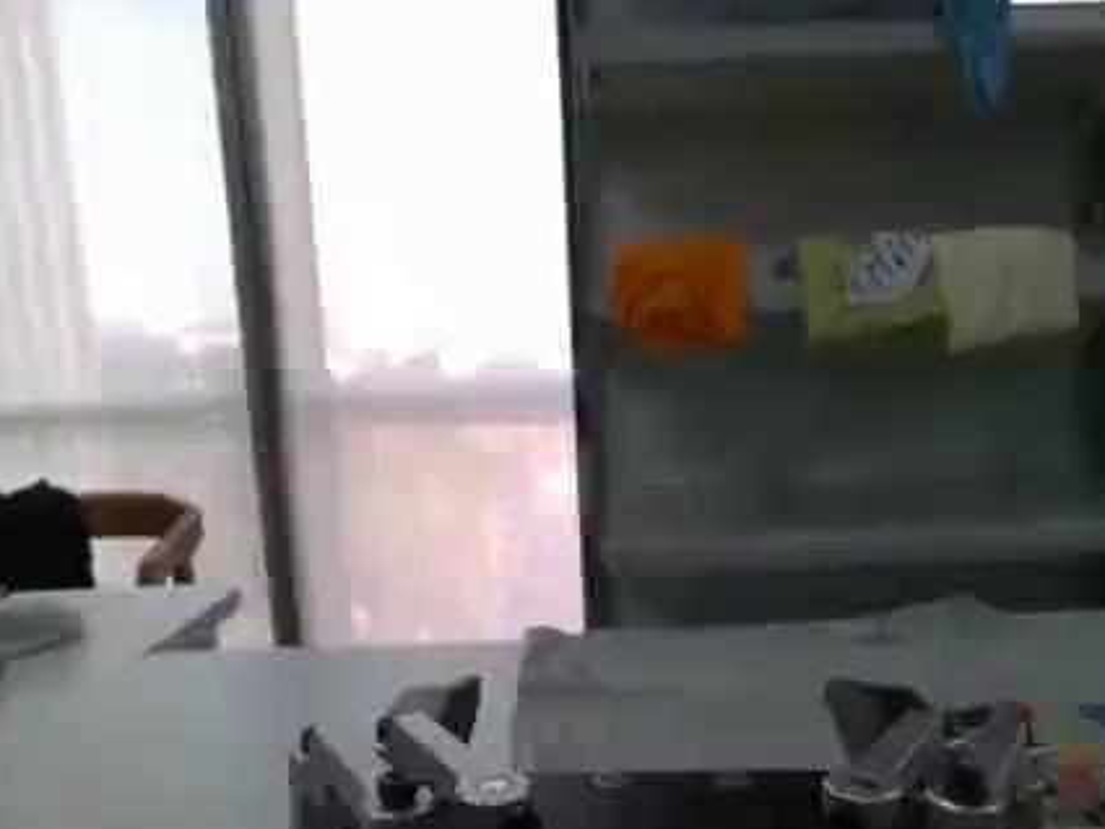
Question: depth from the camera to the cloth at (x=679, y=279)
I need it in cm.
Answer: It's roughly 116.7cm from the lens.

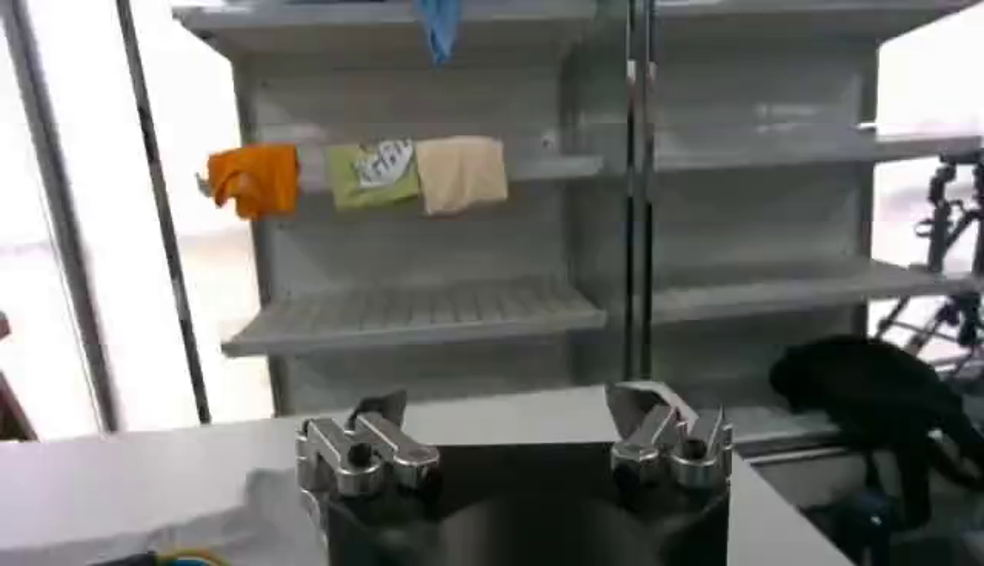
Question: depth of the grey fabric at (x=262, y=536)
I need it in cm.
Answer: It's roughly 43.8cm from the lens.

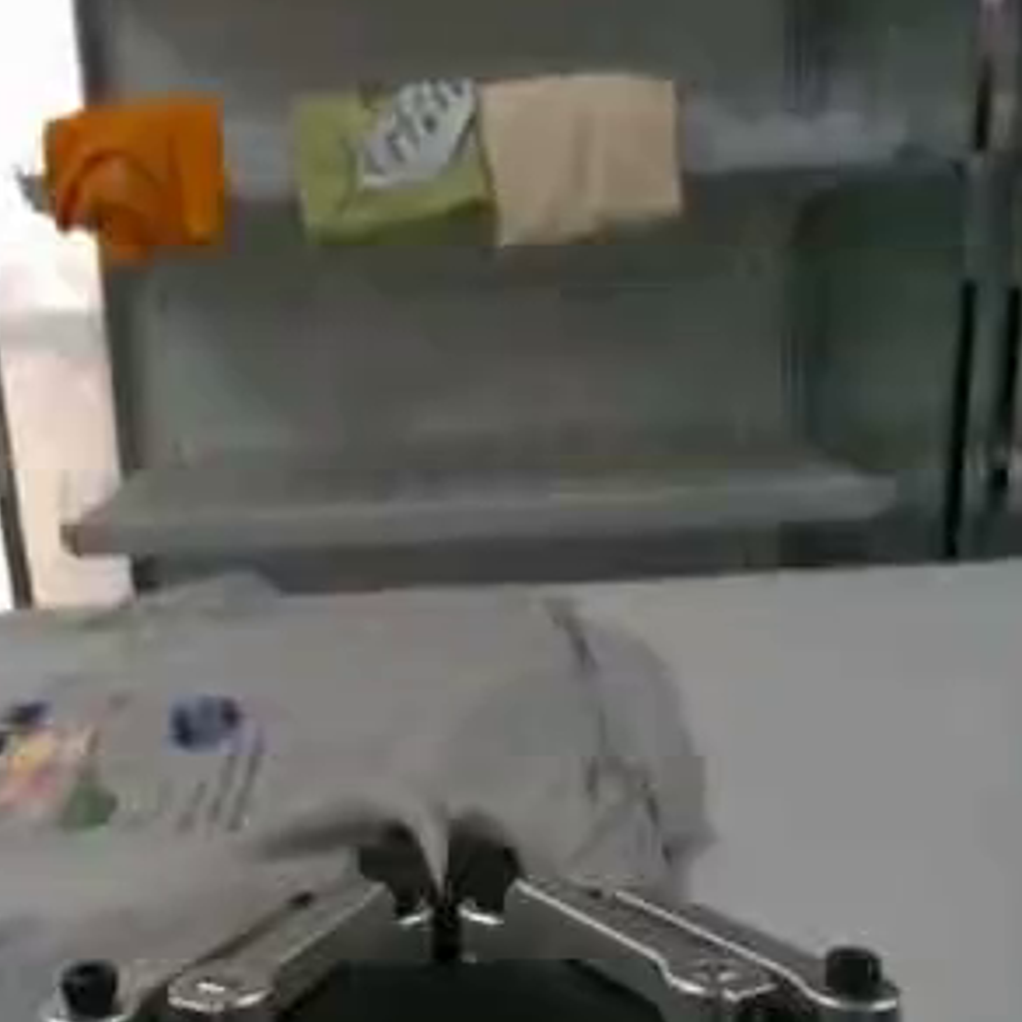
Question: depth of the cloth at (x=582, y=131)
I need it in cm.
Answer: It's roughly 114.5cm from the lens.

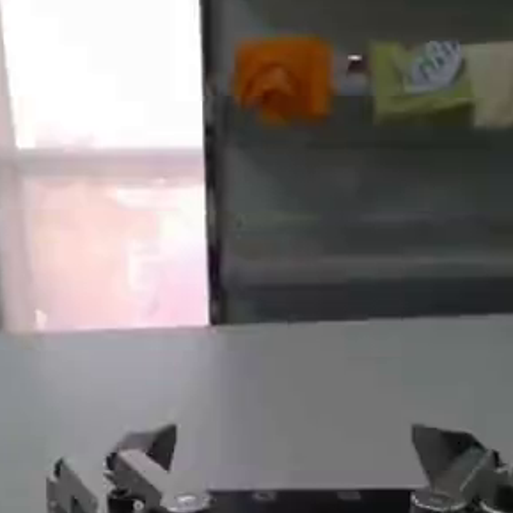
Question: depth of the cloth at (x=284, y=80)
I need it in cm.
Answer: It's roughly 106.9cm from the lens.

